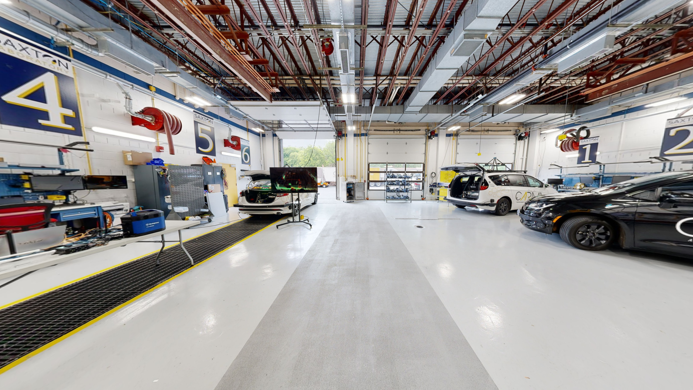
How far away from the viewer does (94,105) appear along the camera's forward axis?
16.2ft

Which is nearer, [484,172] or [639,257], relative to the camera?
[639,257]

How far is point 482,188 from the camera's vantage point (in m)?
6.06

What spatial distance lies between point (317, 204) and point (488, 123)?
984 cm

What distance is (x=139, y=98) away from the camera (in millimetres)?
5842

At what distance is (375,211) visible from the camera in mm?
7246

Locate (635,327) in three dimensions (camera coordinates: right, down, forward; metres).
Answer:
(2.51, 1.14, 1.67)

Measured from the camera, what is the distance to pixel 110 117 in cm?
520

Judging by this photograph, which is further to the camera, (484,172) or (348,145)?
(348,145)

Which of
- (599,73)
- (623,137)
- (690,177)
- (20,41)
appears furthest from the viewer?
(623,137)

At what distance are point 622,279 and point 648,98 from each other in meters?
9.67

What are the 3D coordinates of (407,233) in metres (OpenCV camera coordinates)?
(1.43, 0.85, 4.63)

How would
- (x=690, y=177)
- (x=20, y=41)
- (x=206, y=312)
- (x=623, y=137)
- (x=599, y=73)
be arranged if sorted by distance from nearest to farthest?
1. (x=206, y=312)
2. (x=690, y=177)
3. (x=20, y=41)
4. (x=599, y=73)
5. (x=623, y=137)

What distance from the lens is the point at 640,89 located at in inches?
263

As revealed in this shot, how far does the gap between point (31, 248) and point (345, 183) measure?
867 cm

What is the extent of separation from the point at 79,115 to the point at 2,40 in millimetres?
1297

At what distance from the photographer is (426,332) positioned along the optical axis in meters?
1.76

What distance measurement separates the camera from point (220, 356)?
1.62 m

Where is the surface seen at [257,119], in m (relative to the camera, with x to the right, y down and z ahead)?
(-4.02, -3.52, 9.86)

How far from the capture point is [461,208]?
7786mm

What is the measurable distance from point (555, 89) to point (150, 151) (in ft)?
42.1

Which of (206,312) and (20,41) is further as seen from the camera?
(20,41)

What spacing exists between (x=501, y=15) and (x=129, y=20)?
6776mm
